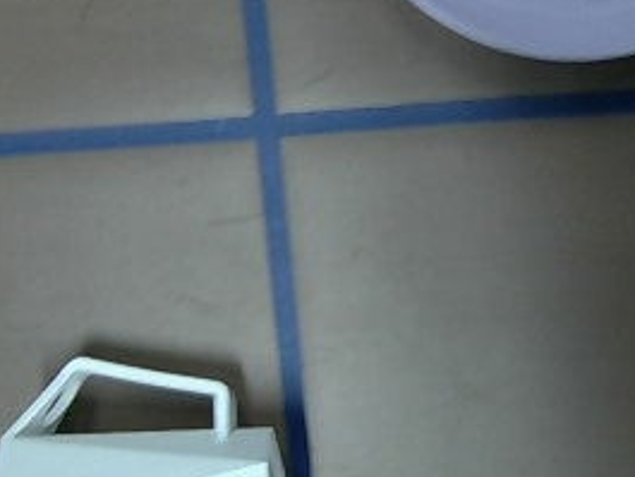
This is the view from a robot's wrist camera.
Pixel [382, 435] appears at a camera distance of 49 cm.
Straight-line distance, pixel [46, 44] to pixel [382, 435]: 22 cm.
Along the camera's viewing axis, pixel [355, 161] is 47 cm out.
